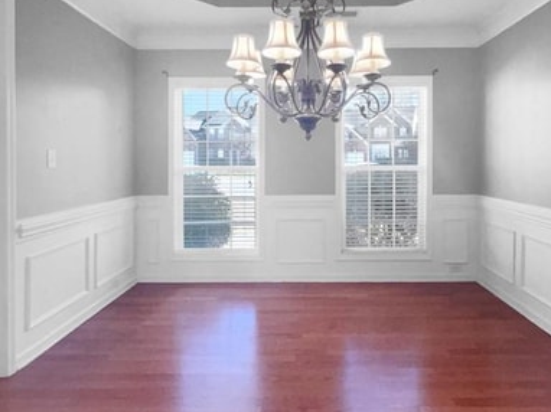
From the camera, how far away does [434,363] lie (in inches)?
114

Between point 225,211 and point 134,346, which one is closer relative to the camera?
point 134,346

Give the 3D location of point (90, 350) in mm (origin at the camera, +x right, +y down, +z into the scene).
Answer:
(-1240, 974, 3313)

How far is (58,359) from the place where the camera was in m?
3.19

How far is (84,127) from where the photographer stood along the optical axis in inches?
152

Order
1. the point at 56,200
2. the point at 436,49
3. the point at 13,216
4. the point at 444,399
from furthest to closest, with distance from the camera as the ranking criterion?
the point at 436,49 > the point at 56,200 > the point at 13,216 > the point at 444,399

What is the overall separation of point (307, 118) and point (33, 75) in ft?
6.09

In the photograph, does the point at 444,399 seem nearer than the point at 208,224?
Yes

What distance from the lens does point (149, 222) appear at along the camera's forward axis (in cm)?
506

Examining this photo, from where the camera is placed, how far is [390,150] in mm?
4904

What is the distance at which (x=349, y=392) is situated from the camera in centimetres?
258

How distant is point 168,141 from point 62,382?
2.73 meters

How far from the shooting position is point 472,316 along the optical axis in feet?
12.4

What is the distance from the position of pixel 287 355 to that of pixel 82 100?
100 inches

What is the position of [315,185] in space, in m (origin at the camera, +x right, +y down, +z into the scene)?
(0.43, -0.23, 4.92)

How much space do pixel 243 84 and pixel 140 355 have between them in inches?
74.8

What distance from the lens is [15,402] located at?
103 inches

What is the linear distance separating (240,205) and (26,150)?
2349 millimetres

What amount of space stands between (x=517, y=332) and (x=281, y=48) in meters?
2.72

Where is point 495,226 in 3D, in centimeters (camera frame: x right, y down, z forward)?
(210, 20, 432)

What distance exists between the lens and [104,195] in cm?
430

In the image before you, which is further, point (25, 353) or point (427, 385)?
point (25, 353)

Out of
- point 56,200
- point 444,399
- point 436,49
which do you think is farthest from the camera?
point 436,49
